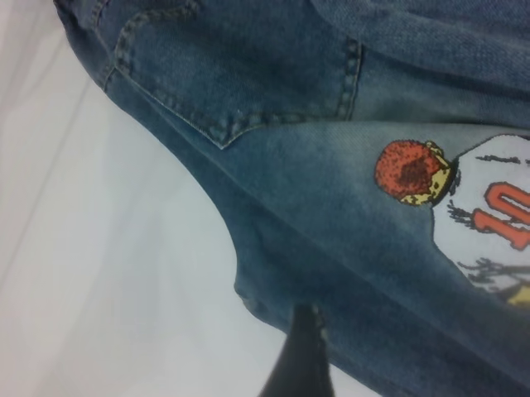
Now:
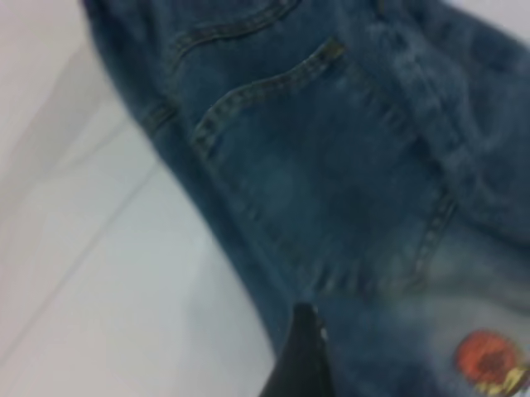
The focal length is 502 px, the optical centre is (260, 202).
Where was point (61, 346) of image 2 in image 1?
[57, 240]
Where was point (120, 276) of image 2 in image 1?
[91, 169]
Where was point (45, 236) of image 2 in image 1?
[26, 149]
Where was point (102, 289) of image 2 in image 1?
[79, 184]
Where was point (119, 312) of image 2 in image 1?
[96, 200]
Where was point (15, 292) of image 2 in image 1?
[13, 203]
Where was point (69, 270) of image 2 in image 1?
[50, 174]
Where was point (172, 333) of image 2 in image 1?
[141, 209]
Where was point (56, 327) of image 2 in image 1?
[50, 225]
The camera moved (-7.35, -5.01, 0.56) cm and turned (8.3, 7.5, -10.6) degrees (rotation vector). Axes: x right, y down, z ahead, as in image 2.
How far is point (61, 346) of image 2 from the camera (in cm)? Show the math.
In image 1: (57, 240)
Lens distortion: small
Without the rotation = (57, 240) rotated by (-8.3, -7.5, 10.6) degrees = (-39, 271)
Disparity in x = -39 − 61 = -100 px
Pixels from centre = -39 − 260 = -299 px
Depth = (focal length × move right − pixels from centre × move ahead) ÷ disparity = (502 × (-7.35) − (-299) × 0.56) ÷ (-100) = (-3689.7 − (-167.44)) ÷ (-100) = -3522.26 ÷ (-100) = 35.2 cm
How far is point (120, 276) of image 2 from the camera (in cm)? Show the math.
In image 1: (91, 169)
Lens distortion: small
Without the rotation = (91, 169) rotated by (-8.3, -7.5, 10.6) degrees = (18, 203)
Disparity in x = 18 − 120 = -102 px
Pixels from centre = 18 − 260 = -242 px
Depth = (focal length × move right − pixels from centre × move ahead) ÷ disparity = (502 × (-7.35) − (-242) × 0.56) ÷ (-102) = (-3689.7 − (-135.52)) ÷ (-102) = -3554.18 ÷ (-102) = 34.8 cm
